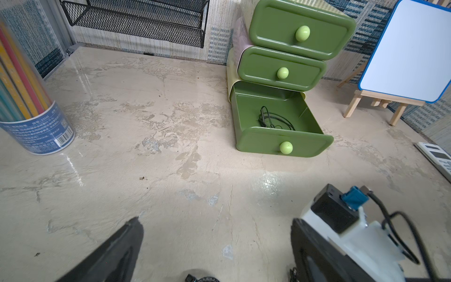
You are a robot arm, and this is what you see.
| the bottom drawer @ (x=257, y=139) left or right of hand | right |
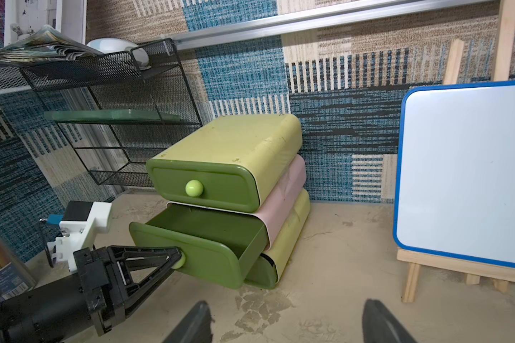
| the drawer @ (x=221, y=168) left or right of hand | left |
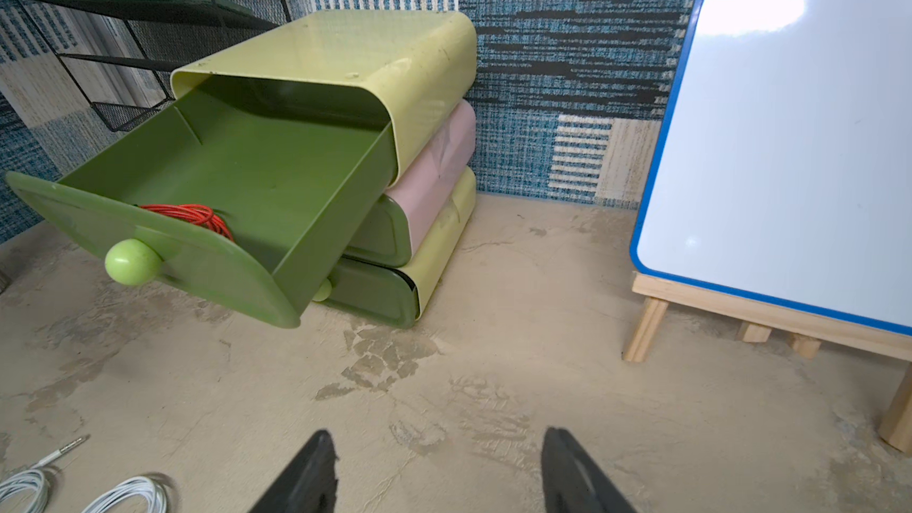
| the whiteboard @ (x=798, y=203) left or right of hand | right |
